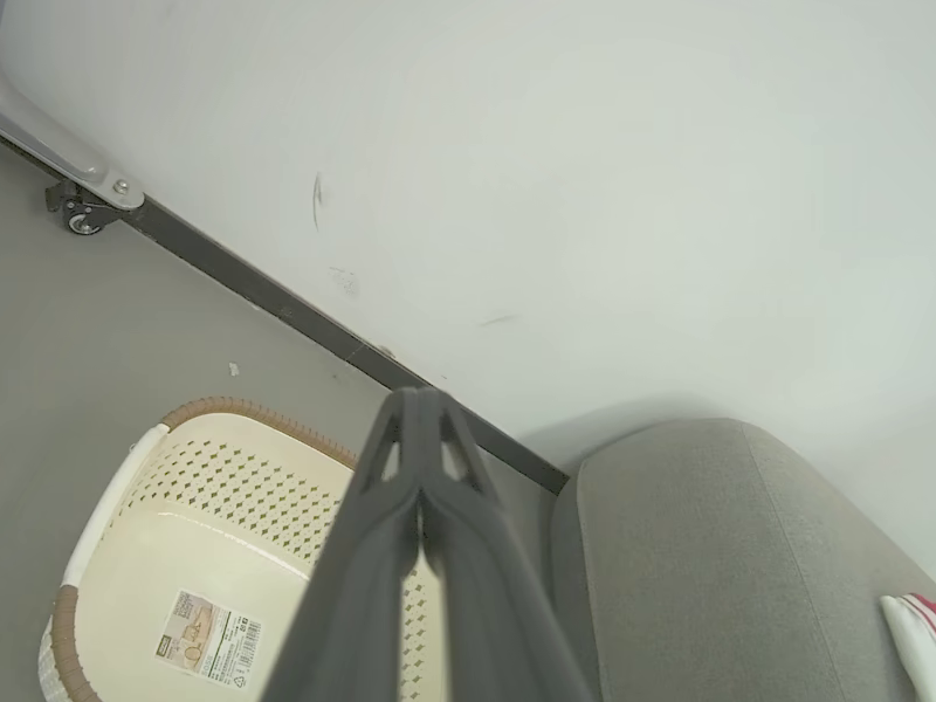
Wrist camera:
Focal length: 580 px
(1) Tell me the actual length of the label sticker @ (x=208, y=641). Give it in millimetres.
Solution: 79
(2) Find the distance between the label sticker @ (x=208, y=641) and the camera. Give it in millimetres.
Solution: 466
